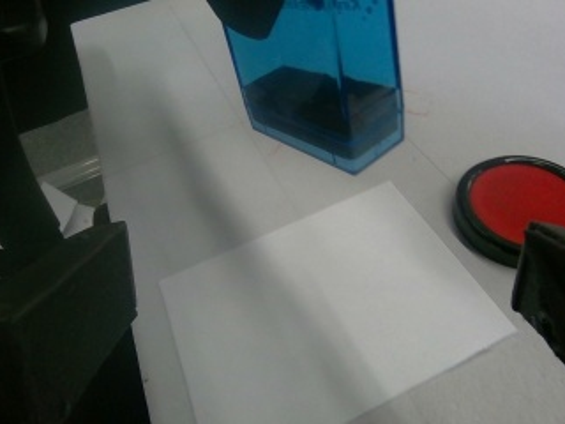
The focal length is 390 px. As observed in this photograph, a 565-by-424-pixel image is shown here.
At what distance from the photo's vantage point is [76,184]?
1.149m

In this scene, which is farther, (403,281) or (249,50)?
(403,281)

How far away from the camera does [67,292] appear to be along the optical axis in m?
0.064

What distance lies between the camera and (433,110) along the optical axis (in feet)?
0.875

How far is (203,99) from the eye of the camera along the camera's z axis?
30.6cm

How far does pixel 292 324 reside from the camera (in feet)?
0.621

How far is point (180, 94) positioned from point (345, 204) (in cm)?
17.4

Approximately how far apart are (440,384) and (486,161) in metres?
0.126

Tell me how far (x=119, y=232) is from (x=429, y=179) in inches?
7.70

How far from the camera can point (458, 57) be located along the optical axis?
29.9 centimetres

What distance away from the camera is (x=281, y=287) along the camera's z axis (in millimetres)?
202

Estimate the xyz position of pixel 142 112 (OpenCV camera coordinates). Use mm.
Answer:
(-112, -79, 306)

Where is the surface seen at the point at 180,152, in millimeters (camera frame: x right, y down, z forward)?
(-72, -42, 273)

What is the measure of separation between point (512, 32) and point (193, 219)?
29.7cm

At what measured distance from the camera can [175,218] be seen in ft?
0.783

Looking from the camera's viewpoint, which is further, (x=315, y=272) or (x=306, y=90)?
(x=315, y=272)

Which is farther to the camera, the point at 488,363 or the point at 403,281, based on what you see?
the point at 403,281

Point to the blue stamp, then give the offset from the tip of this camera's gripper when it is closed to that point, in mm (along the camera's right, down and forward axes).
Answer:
(320, 80), offset (-1, -39, -17)
